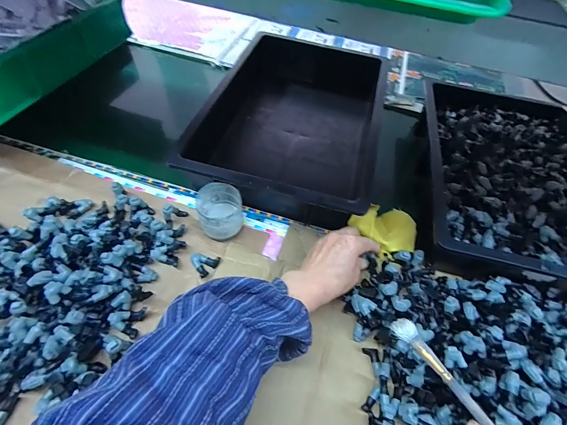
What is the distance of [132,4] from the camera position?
3.152ft

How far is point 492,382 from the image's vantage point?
0.323m

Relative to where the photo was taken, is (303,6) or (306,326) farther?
(306,326)

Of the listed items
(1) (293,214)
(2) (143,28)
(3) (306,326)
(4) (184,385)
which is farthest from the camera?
(2) (143,28)

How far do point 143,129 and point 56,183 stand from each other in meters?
0.314

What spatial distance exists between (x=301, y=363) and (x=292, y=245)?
16.2 cm

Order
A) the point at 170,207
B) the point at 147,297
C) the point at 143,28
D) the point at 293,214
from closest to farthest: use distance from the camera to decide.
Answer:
the point at 147,297
the point at 170,207
the point at 293,214
the point at 143,28

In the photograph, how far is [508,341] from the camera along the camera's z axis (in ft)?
1.136

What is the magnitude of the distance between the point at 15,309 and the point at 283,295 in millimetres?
326

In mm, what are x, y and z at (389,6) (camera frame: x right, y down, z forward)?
(60, -115, 164)

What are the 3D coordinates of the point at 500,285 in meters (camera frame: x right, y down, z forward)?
(0.301, 0.101, 0.407)

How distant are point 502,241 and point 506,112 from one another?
0.340m

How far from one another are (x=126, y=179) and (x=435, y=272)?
53.1cm

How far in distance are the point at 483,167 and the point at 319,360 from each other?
41.6 cm

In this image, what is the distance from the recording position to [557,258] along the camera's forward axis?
398 millimetres

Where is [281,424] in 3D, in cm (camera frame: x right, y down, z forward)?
(-0.1, 24.2, 35.0)

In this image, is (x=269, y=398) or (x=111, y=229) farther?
(x=111, y=229)

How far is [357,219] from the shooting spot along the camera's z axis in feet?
1.487

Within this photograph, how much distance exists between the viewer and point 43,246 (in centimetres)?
43.2

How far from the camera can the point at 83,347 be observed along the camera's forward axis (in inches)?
14.11

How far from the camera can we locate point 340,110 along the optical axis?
681 millimetres

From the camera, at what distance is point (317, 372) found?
376 millimetres

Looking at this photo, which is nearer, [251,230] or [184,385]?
[184,385]
